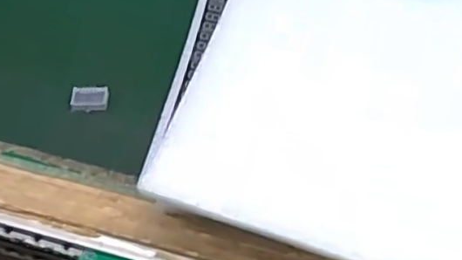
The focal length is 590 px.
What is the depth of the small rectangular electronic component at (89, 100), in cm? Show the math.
Edges: (70, 99), (109, 99)
Physical size ~ 2.7 cm
Size in pixels = 109 - 70 = 39 px
Depth = focal length * physical size / size in pixels = 590 * 2.7 / 39 = 40.8 cm
